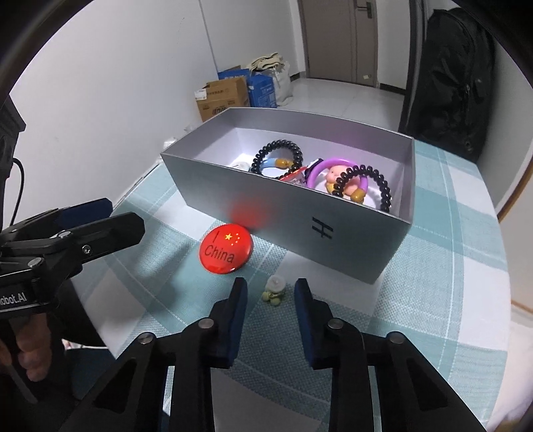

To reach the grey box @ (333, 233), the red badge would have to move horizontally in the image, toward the right.
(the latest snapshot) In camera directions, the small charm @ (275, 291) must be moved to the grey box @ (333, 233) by 3.0 cm to the right, 3.6 cm up and 1.5 cm back.
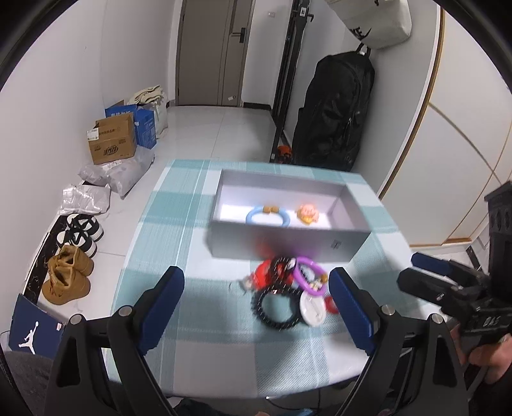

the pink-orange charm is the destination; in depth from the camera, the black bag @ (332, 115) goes closer
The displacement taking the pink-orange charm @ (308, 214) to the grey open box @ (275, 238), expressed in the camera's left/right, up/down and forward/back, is 5.6 cm to the left, 2.7 cm down and 7.7 cm back.
